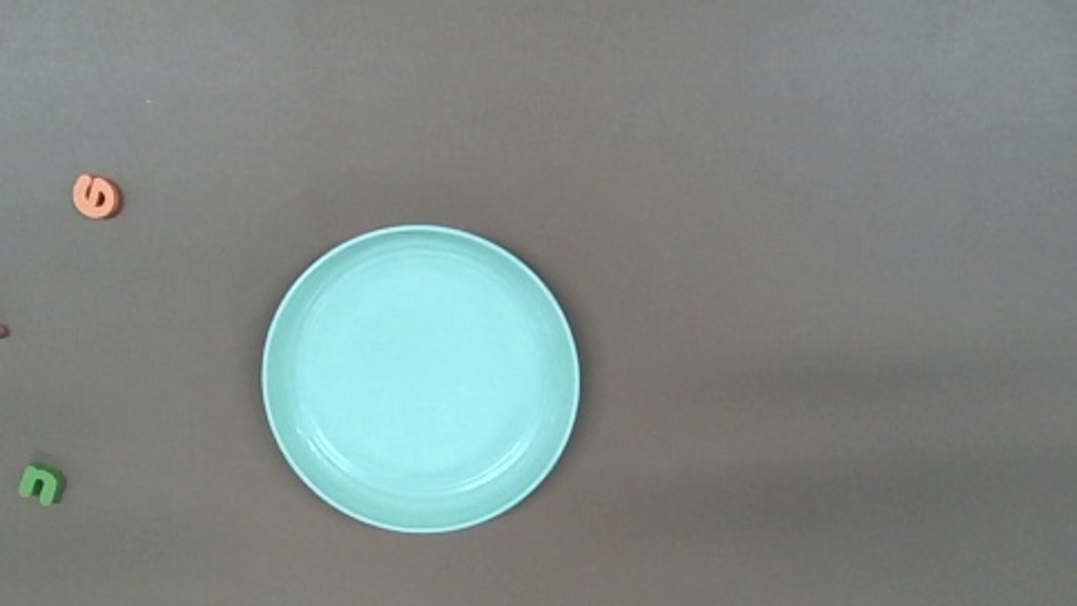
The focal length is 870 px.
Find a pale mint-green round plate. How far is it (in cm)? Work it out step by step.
Pixel: (420, 353)
Opposite edges: (264, 378), (578, 378)
Span in the image = 578 - 264 = 314 px
Real span ~ 19.7 cm
Distance = focal length * real span / span in the image = 870 * 19.7 / 314 = 54.6 cm
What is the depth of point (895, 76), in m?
0.52
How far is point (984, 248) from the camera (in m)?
0.54
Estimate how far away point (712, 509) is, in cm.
58.3
